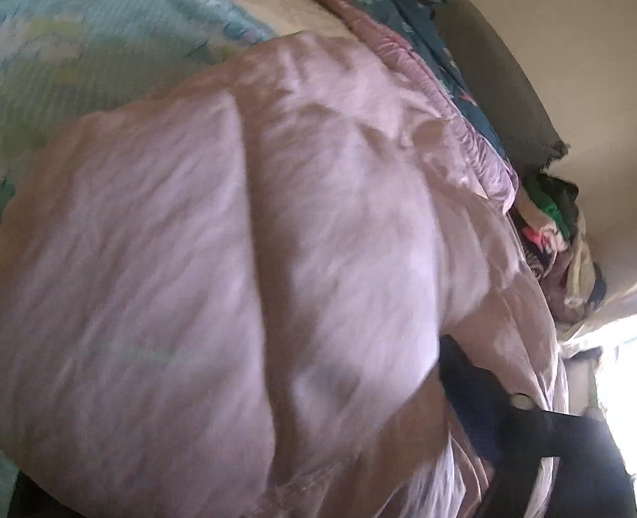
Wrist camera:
1. How far is the spot at (x=465, y=66) away from the spot at (x=474, y=41) in cm? No need to be exact. Write numbers in words.
Nineteen centimetres
2. Looking from the camera, how much further away is the spot at (x=543, y=121) than the mauve quilt located at (x=449, y=115) in cm? No need to be exact. Write numbers in words.
Forty-eight centimetres
3. distance from camera to the spot at (x=526, y=74) in cm? No need to be exact. Write numbers in words.
One hundred twenty-eight centimetres
4. what is distance of the spot at (x=545, y=195) to the camera
(in cm) No need to be exact. Write numbers in words.
One hundred thirty-two centimetres
5. What's the distance to the spot at (x=474, y=41) from the camera position in cm? No need to be exact. Write numbers in words.
One hundred seventeen centimetres
6. Let me know the depth of the spot at (x=465, y=66). (in cm) No need to be exact. Write numbers in words.
One hundred twenty-six centimetres
